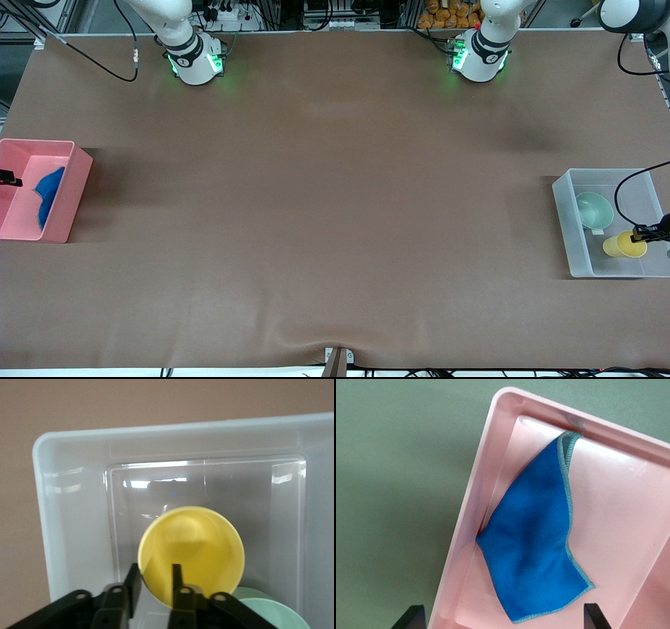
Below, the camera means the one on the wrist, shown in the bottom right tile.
What's the depth to the pink bin near [509, 481]?
I'd estimate 32.5 centimeters.
Roughly how far is pixel [495, 470] from the pink bin near [509, 481] in the actual scene?
My estimate is 3.2 centimeters.
Less than 50 centimeters from the camera: is that where pixel [495, 470] is? Reply YES or NO.
YES
Pixel [501, 405] vs pixel [661, 532], which is nearer the lens?
Should be pixel [501, 405].
How far back from the lens is pixel [456, 485]?
It's about 33.5 centimeters away.
